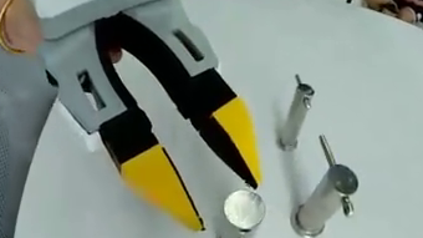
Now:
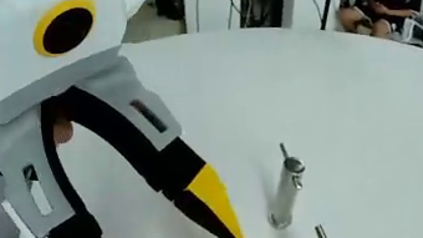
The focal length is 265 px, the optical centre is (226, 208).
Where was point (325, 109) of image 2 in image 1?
[338, 65]
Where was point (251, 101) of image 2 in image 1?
[272, 48]
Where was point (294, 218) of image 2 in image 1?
[299, 145]
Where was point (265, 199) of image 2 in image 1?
[276, 126]
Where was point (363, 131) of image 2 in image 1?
[371, 90]
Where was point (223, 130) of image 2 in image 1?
[244, 67]
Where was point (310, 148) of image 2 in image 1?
[320, 94]
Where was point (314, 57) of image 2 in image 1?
[334, 23]
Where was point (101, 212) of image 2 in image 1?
hidden
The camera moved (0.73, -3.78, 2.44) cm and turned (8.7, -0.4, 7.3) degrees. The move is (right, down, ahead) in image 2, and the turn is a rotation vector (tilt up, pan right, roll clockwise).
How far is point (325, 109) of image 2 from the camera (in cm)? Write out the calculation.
Match in image 1: (338, 65)
Lens distortion: too large to triangulate
Depth ≈ 28.7 cm
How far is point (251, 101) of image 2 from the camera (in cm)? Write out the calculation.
Match in image 1: (272, 48)
Lens distortion: too large to triangulate
Depth ≈ 29.3 cm
